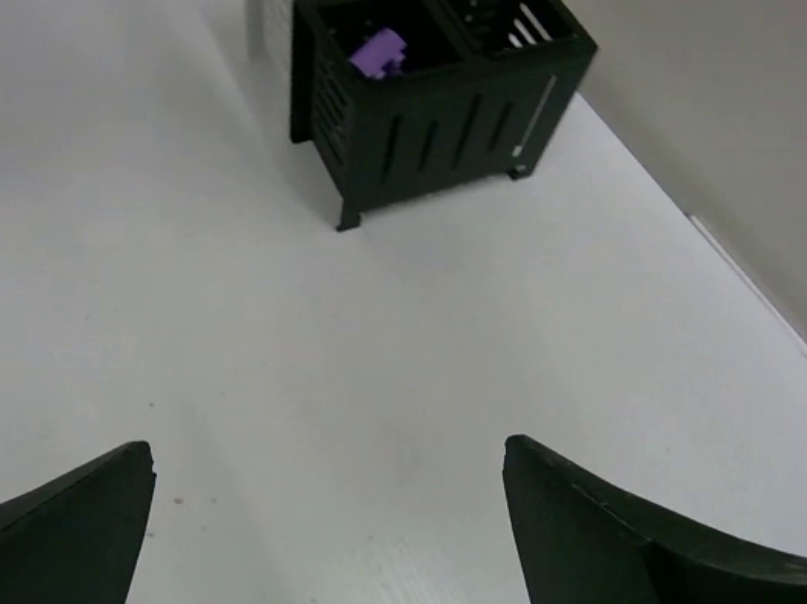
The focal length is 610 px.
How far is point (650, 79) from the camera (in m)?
0.55
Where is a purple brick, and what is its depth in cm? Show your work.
Pixel: (380, 54)
Edge pixels: (365, 75), (401, 38)
Apparent size = √((401 - 365)² + (75 - 38)²) = 52 px
Real size ≈ 3.3 cm
Distance = focal length × real size / apparent size = 610 × 3.3 / 52 = 38.7 cm
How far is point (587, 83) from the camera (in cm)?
60.5
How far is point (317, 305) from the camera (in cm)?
46.2
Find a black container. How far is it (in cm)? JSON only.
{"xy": [431, 108], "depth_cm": 40.3}
